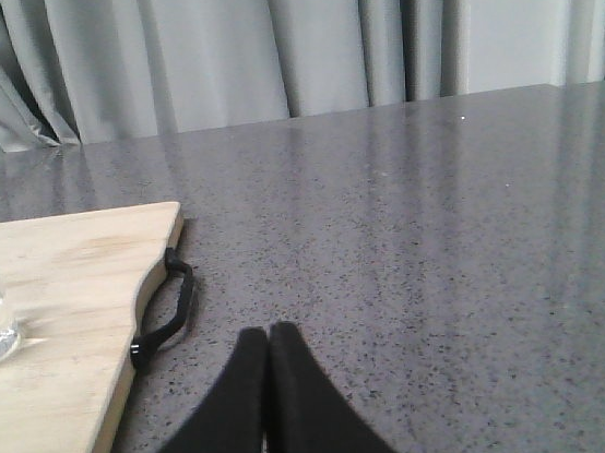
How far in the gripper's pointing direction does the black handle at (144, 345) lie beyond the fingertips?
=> roughly 12.9 centimetres
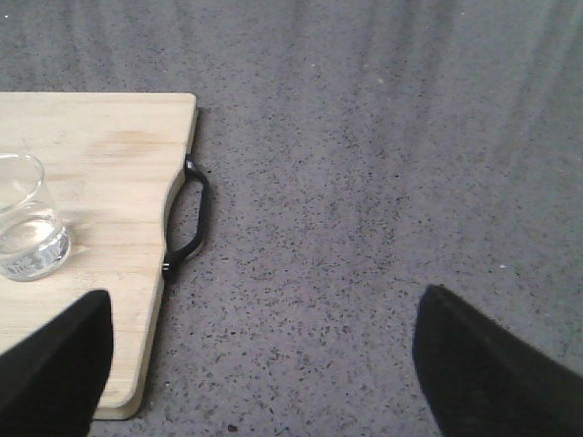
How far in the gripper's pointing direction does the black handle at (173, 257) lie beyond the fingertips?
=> roughly 17.2 centimetres
